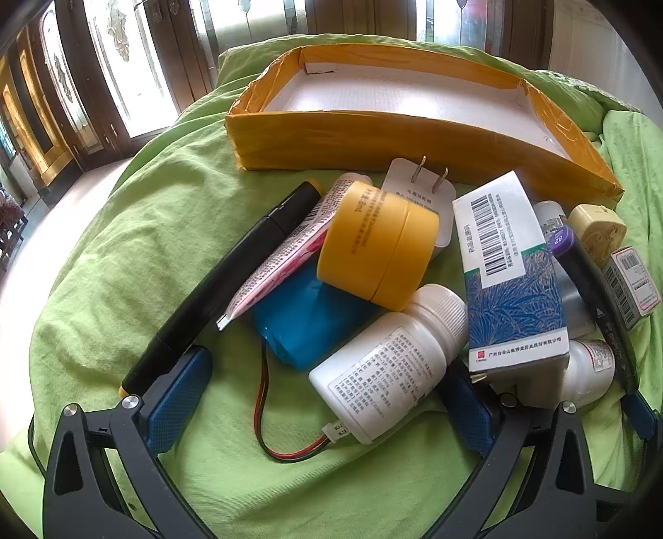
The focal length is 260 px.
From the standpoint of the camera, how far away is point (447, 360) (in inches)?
2.84

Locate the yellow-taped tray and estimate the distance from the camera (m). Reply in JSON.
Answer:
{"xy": [373, 137], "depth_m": 0.120}

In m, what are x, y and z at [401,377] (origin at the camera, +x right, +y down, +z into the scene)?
(0.024, 0.031, 0.067)

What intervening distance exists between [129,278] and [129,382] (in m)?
0.05

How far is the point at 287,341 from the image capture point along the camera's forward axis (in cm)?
8.9

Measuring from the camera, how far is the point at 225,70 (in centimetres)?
26.1

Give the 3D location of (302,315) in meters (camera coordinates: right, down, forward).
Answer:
(-0.006, 0.016, 0.093)

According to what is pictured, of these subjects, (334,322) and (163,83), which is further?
(163,83)

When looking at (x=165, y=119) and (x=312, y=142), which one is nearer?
(x=312, y=142)

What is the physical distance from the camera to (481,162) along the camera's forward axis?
115mm

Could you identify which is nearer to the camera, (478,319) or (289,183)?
(478,319)

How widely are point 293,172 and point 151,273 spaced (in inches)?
3.94

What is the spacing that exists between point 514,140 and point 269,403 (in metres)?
0.18

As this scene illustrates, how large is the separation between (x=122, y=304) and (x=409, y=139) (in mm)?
170

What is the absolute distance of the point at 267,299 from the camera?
0.318ft

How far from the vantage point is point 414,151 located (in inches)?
4.78

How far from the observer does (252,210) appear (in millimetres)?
131

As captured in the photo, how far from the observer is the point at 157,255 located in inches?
4.47
